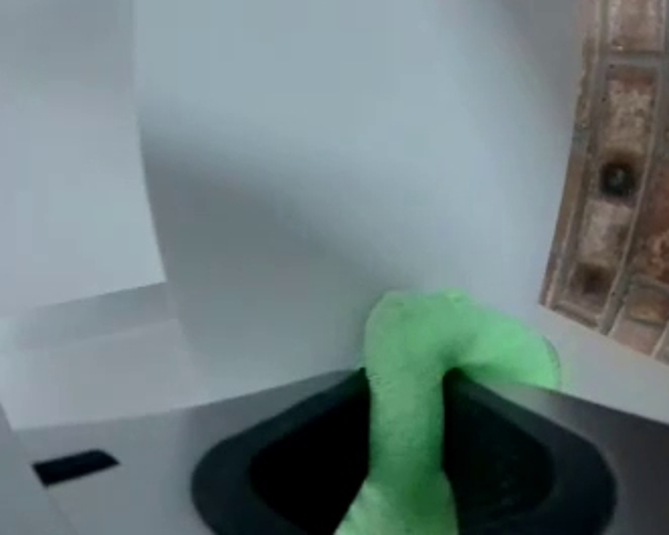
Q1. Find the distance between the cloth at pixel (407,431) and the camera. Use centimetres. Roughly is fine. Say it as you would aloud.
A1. nine centimetres

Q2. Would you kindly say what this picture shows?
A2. It shows a soft, fuzzy green item between two dark gripper fingers, in front of pale, plain surfaces with some brickwork at the upper right.

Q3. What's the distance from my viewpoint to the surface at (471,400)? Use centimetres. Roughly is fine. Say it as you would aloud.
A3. eight centimetres

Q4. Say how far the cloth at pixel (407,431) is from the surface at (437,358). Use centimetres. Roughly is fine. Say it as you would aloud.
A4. three centimetres

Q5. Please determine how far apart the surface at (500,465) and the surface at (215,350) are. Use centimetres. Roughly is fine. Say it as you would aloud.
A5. nine centimetres

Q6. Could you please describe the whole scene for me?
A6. A bright green, fuzzy, cloth-like item is at the bottom of the view, between the dark fingers of a gripper. Behind it are smooth white and pale grey surfaces with soft shadows. A section of brickwork is visible at the upper right.

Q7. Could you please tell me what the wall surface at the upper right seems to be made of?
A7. It seems to be made of reddish-brown bricks with grey mortar between them.

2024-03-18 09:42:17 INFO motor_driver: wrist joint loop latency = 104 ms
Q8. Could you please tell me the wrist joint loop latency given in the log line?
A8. 104 ms

